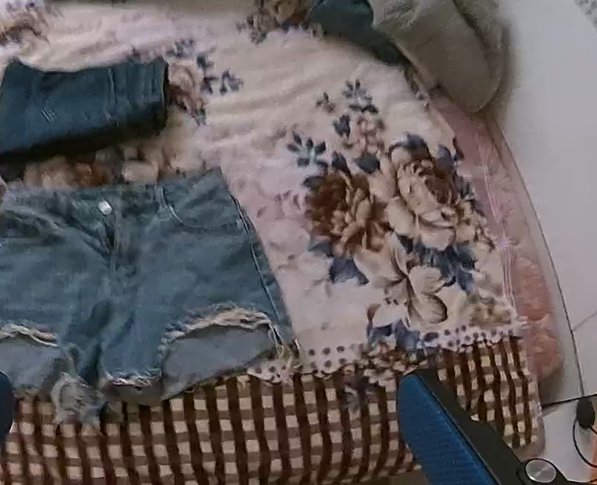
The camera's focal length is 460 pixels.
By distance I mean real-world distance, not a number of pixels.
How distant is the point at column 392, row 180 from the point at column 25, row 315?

approximately 23.0 inches

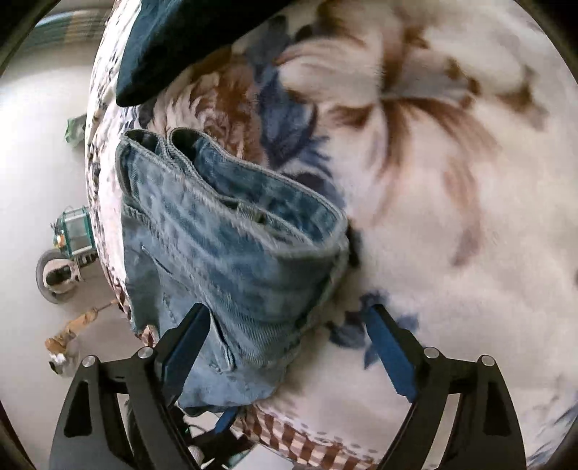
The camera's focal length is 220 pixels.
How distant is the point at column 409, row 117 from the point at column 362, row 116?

approximately 1.0 inches

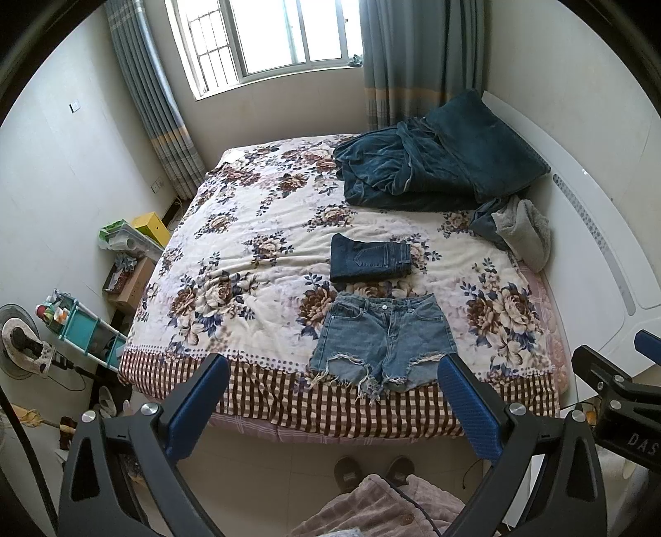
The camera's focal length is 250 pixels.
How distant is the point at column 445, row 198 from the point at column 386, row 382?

approximately 32.4 inches

